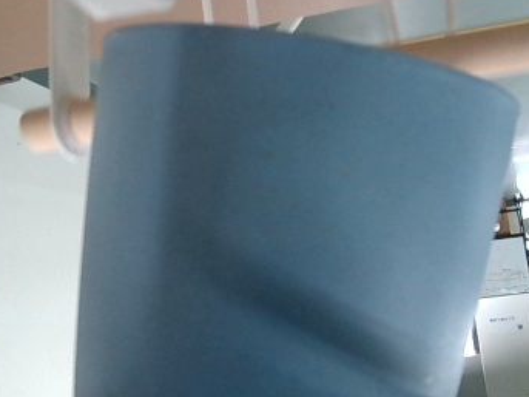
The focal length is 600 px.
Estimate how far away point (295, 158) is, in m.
0.076
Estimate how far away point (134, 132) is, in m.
0.082
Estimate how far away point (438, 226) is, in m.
0.085
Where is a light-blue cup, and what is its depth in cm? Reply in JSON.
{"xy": [295, 192], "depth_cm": 7.7}
